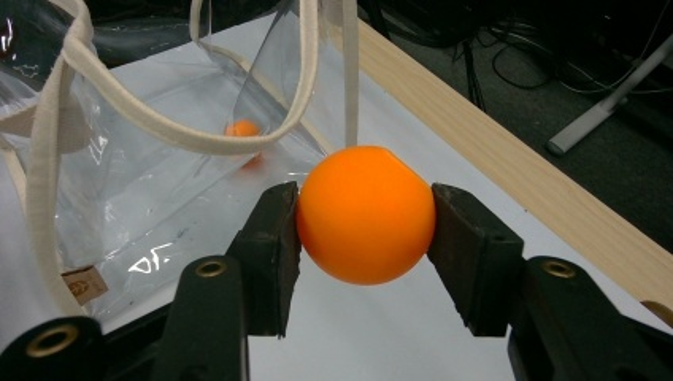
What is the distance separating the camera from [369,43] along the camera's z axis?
488mm

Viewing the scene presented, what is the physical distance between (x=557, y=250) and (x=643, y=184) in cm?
123.9

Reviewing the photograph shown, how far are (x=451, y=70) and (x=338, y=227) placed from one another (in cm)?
152.9

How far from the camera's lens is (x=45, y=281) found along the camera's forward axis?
204mm

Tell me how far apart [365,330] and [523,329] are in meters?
0.208

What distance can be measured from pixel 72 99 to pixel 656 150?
1738 mm

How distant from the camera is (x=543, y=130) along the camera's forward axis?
4.244 feet

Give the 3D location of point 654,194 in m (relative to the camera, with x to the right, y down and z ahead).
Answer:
(1.088, 0.015, 1.169)

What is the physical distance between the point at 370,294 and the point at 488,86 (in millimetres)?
1373

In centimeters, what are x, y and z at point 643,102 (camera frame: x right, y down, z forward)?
(124.2, -35.4, 138.2)

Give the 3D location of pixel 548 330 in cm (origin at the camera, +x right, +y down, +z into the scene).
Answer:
(3.4, 2.3, 5.5)

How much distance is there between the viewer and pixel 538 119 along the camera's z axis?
4.339 ft

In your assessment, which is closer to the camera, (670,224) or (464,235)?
(464,235)

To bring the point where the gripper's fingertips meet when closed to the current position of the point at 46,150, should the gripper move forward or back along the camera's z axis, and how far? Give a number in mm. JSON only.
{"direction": "forward", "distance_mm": 39}

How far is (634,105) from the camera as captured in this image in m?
1.372

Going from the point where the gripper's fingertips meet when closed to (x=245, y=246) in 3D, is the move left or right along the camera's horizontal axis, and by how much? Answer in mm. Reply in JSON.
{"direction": "left", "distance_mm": 27}

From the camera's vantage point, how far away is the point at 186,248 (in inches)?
11.12

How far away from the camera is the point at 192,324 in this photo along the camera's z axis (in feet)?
0.174

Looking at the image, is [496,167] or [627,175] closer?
[496,167]

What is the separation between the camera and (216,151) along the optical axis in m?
0.128

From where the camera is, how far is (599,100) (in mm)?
1405

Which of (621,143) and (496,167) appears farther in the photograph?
(621,143)

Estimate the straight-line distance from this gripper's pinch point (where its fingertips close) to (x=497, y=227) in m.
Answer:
0.047

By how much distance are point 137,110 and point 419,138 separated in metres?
0.298

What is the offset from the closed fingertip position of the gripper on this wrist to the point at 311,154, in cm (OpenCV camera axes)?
(-3.3, -4.2, 23.3)

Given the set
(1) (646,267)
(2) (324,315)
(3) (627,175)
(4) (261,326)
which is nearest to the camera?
(4) (261,326)

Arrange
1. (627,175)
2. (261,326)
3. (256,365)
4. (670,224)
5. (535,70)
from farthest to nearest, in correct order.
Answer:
(535,70) → (627,175) → (670,224) → (256,365) → (261,326)
